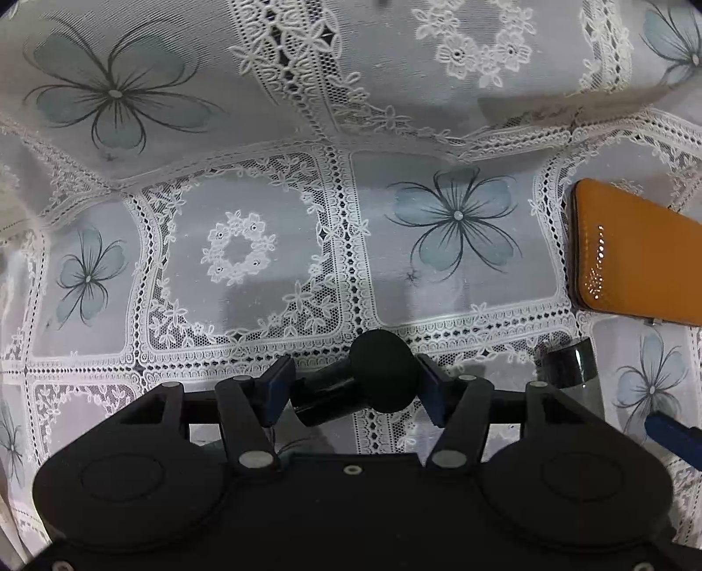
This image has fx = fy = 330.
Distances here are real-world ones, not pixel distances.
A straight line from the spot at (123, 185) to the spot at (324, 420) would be 16 centimeters long.
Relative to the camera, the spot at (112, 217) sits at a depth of 17 centimeters.
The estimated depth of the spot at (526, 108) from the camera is 10 centimeters.
